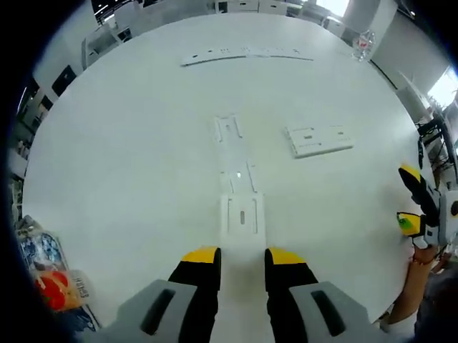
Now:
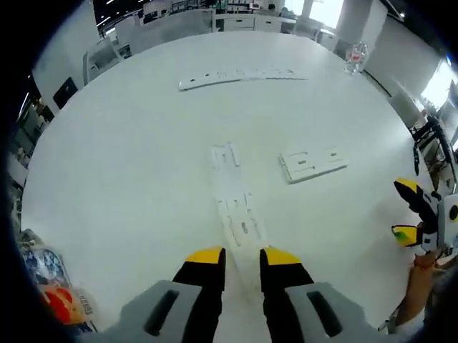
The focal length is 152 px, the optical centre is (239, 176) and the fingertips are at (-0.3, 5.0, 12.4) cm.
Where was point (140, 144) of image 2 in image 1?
[143, 119]
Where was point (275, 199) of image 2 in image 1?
[281, 172]
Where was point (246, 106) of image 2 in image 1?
[250, 82]
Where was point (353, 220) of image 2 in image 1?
[358, 201]
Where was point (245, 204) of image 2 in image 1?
[248, 176]
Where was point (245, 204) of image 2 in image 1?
[249, 175]
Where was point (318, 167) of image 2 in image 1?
[324, 144]
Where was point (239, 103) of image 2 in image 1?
[243, 78]
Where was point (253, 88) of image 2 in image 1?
[258, 65]
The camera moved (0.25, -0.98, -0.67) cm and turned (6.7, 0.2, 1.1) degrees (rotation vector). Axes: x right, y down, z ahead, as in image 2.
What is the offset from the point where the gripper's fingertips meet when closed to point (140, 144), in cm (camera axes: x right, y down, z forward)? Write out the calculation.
Match in image 1: (143, 119)
Lens distortion: too large to triangulate
Estimated depth ~ 16.3 cm
Right of the camera ~ -12.7 cm
Down from the camera ~ -4.1 cm
Offset = (right, down, depth) - fingertips = (-12.7, -4.1, 16.3) - (-0.3, 5.0, 12.4) = (-12.4, -9.1, 3.9) cm
Would the fingertips close on that exact spot? no
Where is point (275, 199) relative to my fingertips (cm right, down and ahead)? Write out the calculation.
Match in image 1: (281, 172)
Lens distortion: small
Without the rotation = (281, 172) rotated by (-6.7, -0.2, -1.1) degrees = (281, 189)
Parallax in y = 189 - 199 = -10 px
Pixels from centre = 189 - 176 = 13 px
Depth = (focal length * move down - pixels from centre * move ahead) / parallax = (152 * (-0.98) - 13 * (-0.67)) / (-10) = (-148.96 - (-8.71)) / (-10) = -140.25 / (-10) = 14.0 cm
Right of the camera ~ 3.5 cm
Down from the camera ~ 2.1 cm
Offset = (right, down, depth) - fingertips = (3.5, 2.1, 14.0) - (-0.3, 5.0, 12.4) = (3.8, -2.9, 1.6) cm
Would the fingertips close on that exact spot? no
